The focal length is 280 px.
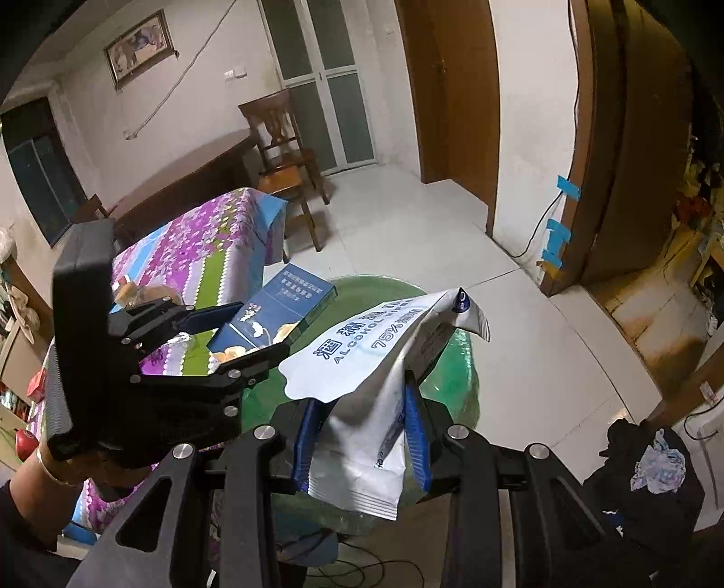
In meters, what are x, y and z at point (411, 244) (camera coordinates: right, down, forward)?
(0.282, -0.365, 1.521)

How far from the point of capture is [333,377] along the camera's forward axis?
0.375ft

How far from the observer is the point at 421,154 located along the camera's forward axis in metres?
1.827

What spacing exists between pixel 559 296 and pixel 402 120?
1762mm

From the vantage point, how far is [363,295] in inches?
13.42

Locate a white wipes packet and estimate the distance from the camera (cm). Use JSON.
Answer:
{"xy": [362, 407], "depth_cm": 10.7}

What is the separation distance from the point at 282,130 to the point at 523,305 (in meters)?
2.150

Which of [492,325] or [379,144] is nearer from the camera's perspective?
[492,325]

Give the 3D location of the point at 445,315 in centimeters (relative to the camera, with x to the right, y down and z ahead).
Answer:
(4.2, 0.3, 13.6)

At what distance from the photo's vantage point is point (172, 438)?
0.102 m

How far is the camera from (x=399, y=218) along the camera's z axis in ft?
5.631

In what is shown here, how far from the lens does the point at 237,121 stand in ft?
5.672

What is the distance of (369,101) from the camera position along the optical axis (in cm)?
192.8

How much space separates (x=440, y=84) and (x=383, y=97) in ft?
2.243

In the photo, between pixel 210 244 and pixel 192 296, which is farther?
pixel 210 244

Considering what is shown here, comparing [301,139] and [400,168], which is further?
[400,168]

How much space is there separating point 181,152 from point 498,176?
2.379 metres

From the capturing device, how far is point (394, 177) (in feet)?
7.072
